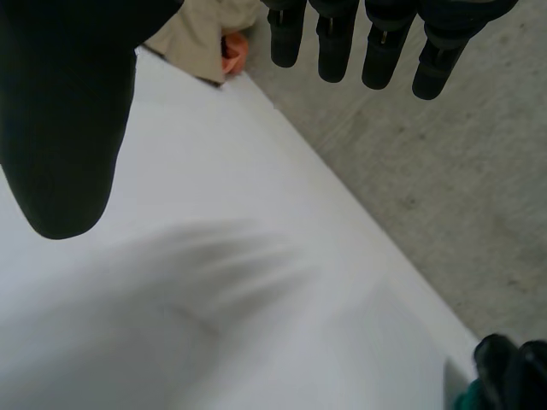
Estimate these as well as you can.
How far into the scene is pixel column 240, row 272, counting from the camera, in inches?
10.7 inches
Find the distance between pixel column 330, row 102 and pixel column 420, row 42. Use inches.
7.6 inches
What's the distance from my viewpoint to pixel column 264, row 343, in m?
0.234 metres
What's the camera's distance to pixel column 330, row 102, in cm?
69.8 centimetres
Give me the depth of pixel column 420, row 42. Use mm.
602 millimetres
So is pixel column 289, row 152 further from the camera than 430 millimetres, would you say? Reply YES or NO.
YES
